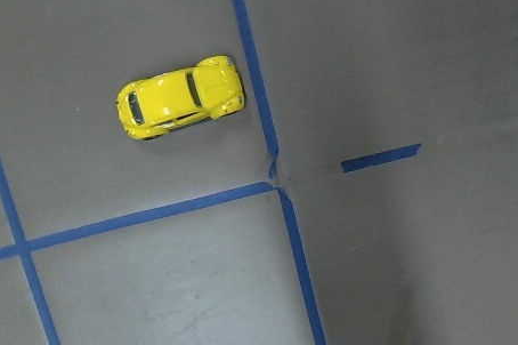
The yellow beetle car at pixel x=172, y=101 width? Use m. Answer: 0.043 metres
The yellow beetle car at pixel x=172, y=101 — how long is it? Use m. Answer: 0.104 metres
